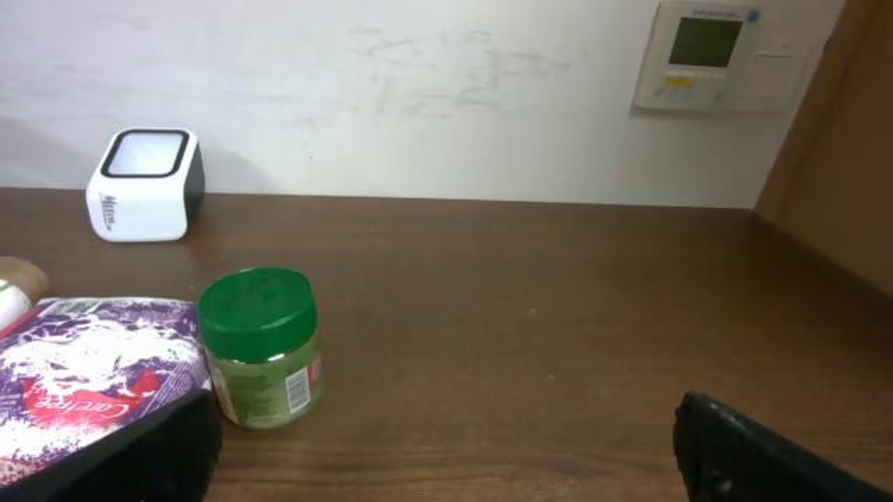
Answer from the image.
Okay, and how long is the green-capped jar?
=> 10.0 centimetres
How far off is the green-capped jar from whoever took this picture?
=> 26.4 centimetres
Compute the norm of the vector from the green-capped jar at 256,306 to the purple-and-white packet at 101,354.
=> 8.6 centimetres
